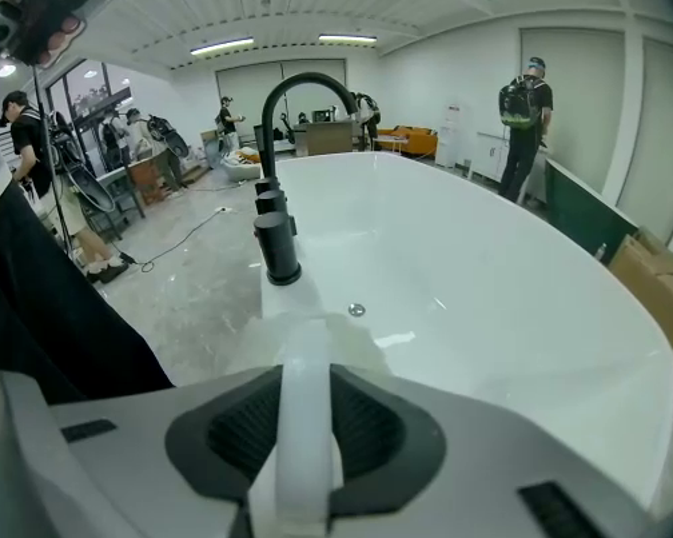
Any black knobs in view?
Yep
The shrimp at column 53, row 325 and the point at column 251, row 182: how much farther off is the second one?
Shrimp not visible
